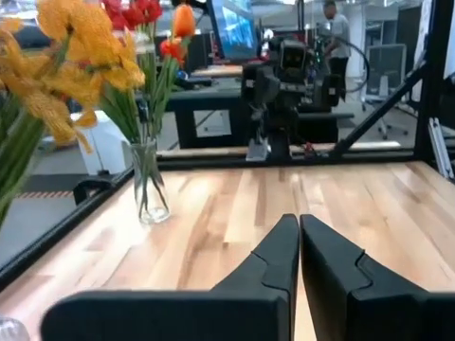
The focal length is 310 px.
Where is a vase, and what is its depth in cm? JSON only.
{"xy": [151, 197], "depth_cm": 55.0}
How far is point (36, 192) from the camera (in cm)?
275.6
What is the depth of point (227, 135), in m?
1.150
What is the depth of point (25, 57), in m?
0.158
